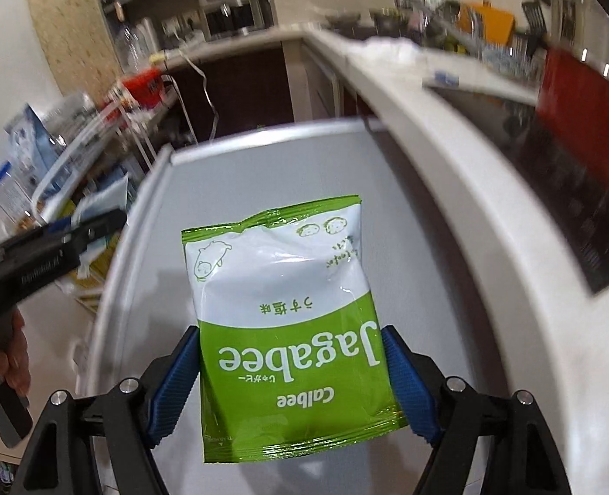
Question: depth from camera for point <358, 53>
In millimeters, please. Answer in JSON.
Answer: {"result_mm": 361}

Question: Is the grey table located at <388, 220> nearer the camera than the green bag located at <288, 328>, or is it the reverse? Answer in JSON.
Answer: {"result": "green bag"}

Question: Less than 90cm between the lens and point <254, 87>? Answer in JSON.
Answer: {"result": false}

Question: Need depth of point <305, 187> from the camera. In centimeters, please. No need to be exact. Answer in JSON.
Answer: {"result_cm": 35}

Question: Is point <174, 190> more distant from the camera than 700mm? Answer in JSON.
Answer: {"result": false}

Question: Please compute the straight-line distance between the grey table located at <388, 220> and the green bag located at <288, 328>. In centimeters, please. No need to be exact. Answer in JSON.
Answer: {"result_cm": 23}

